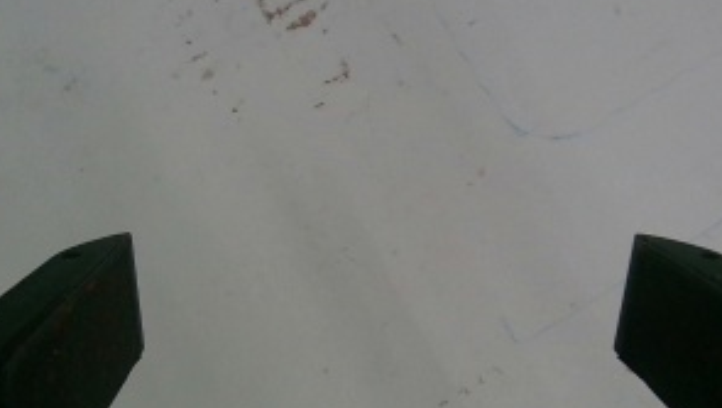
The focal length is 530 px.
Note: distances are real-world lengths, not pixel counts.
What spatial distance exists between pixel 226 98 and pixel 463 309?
154mm

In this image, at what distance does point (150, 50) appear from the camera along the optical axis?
0.26 meters

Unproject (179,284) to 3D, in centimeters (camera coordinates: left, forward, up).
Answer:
(8.6, 24.7, -3.8)

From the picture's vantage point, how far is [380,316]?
0.828ft

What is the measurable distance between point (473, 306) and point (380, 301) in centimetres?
4.5

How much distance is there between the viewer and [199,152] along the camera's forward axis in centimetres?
25.6

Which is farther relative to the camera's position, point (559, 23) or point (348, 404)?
point (559, 23)

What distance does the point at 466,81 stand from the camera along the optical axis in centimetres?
27.0

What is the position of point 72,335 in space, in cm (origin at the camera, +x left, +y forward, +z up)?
(3.8, 6.7, -1.7)

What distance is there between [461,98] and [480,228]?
0.07 m

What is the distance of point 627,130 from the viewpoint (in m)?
0.27

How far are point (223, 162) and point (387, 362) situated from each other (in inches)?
4.89

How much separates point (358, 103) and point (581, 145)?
112mm

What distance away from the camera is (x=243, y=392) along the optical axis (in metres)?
0.24

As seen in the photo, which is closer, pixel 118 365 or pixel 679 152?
pixel 118 365

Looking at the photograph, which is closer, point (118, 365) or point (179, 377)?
point (118, 365)

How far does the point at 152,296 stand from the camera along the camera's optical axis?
0.805 feet

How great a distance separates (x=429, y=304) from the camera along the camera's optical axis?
0.26 meters

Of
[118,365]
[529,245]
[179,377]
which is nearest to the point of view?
[118,365]

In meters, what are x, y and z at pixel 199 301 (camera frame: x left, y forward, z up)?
(0.077, 0.247, -0.046)

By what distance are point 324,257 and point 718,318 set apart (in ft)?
0.62

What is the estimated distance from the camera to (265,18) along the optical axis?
10.49 inches

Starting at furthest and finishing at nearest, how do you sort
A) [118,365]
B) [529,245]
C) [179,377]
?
[529,245]
[179,377]
[118,365]
